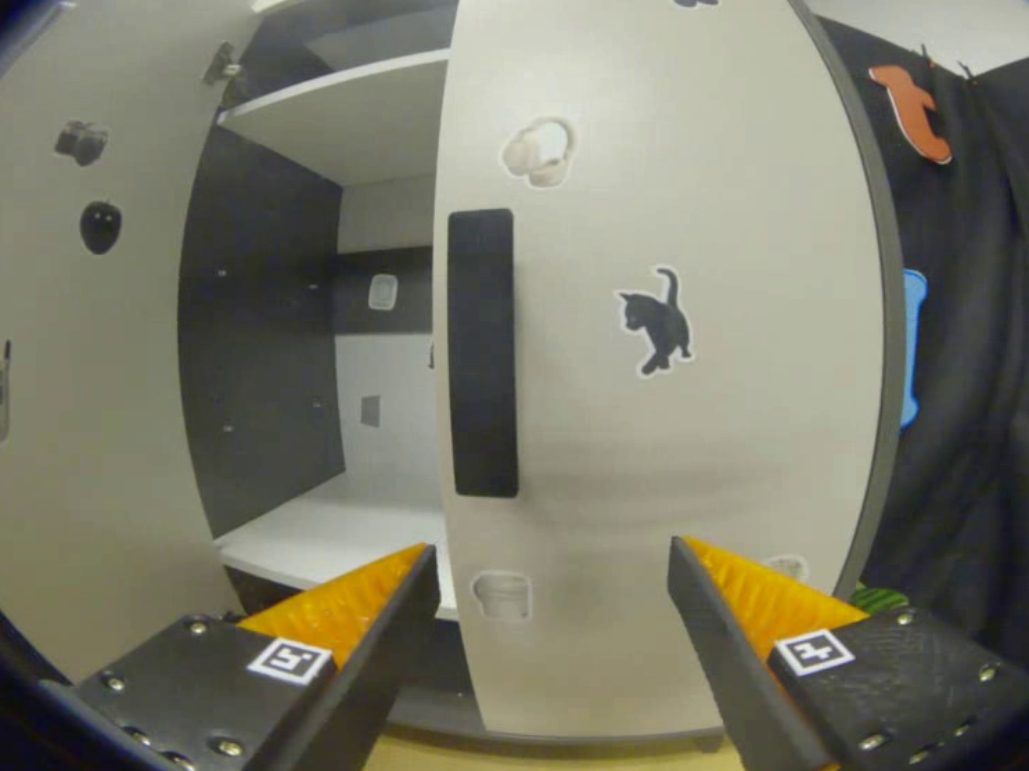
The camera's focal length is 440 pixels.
the black handle located at x=482, y=352 width (real) (millimeters): 30
the black handle located at x=482, y=352 to the black cat sticker located at x=657, y=320 dist (millimeters): 87
the black handle located at x=482, y=352 depth estimate (millimeters): 187
